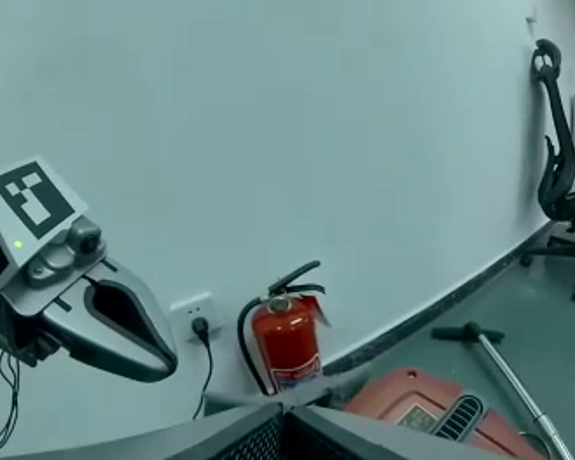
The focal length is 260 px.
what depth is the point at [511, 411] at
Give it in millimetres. Approx. 485 mm
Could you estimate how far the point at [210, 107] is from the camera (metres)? Approx. 0.446 m
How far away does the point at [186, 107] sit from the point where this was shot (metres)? Approx. 0.428 m
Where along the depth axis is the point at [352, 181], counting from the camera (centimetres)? Approx. 61.2 cm
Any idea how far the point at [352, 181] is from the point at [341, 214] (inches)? Approx. 3.2 in
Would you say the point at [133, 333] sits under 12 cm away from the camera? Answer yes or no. No
